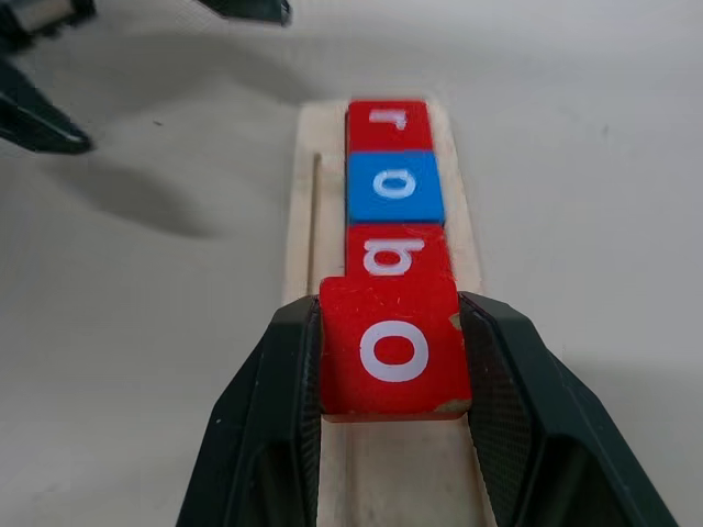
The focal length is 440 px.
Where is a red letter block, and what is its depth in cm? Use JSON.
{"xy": [387, 249], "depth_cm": 13.2}
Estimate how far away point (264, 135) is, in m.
0.18
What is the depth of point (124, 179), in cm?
16.2
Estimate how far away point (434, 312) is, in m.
0.09
